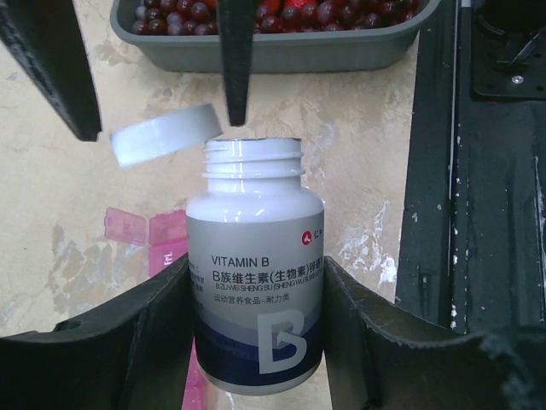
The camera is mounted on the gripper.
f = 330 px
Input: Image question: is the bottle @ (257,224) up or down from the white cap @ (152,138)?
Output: down
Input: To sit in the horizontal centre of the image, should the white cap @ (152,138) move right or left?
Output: right
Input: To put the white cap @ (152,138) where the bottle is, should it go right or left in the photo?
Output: right
